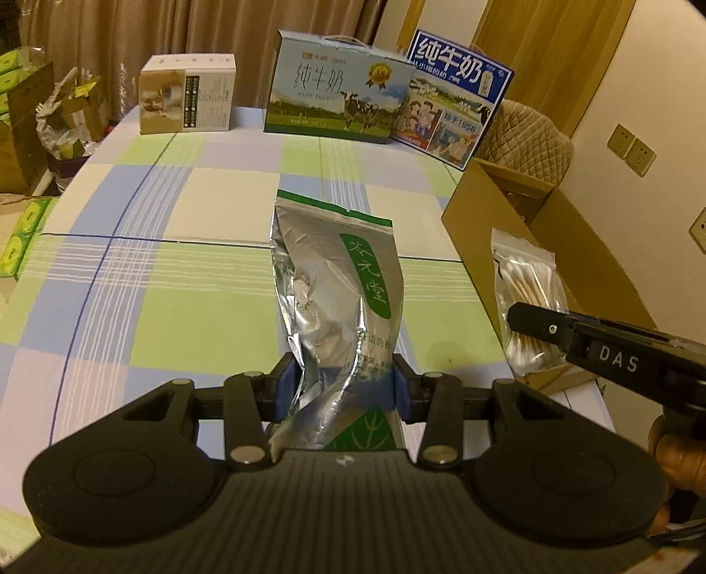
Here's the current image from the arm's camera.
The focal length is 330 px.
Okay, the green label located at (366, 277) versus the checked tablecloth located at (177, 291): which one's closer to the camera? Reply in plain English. Should be the green label.
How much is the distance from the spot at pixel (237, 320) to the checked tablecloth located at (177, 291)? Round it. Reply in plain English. Just about 3 inches.
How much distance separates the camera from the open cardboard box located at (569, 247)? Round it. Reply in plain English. 19 inches, roughly.
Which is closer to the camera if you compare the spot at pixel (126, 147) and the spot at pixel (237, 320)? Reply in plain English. The closer one is the spot at pixel (237, 320).
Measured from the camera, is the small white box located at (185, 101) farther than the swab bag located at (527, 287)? yes
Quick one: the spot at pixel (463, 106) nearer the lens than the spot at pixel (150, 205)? no
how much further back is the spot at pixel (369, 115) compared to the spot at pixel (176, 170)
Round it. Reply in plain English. It's 7 inches deeper.
